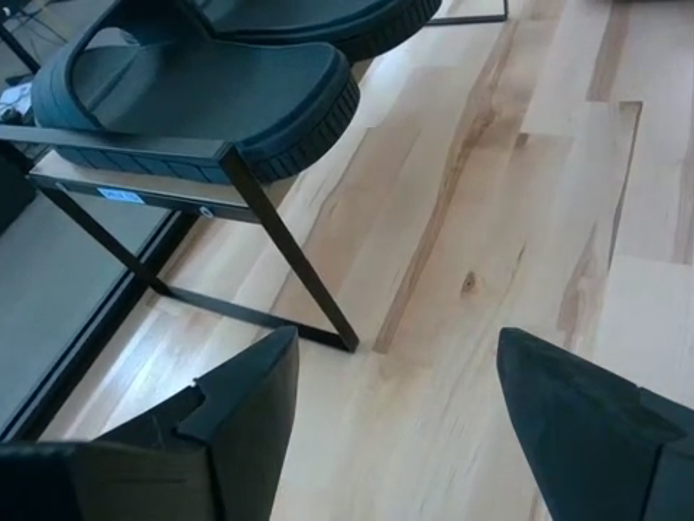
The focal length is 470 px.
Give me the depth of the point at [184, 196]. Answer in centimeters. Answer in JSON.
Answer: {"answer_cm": 22.8}
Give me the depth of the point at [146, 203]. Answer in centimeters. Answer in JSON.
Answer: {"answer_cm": 25.0}
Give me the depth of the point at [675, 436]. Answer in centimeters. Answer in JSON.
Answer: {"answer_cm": 5.8}
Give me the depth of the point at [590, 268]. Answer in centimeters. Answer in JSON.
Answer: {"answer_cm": 30.0}
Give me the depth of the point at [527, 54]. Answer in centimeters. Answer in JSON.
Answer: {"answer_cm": 45.7}
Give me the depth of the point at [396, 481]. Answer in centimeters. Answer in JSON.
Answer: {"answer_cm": 25.8}
